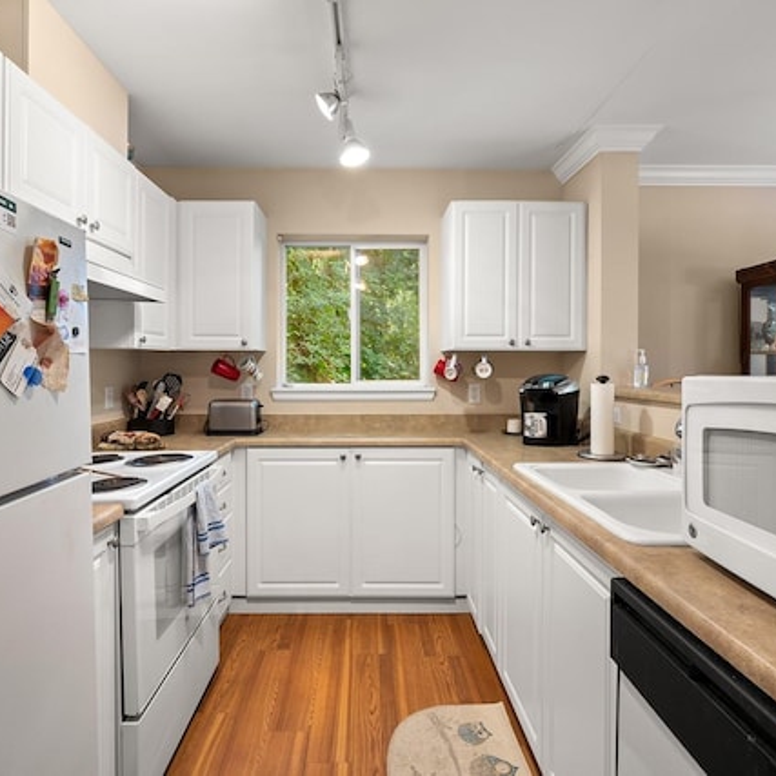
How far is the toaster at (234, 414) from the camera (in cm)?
293.8
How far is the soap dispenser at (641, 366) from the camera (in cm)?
252.9
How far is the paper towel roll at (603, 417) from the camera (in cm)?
225.0
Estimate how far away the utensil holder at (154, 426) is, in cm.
290.6
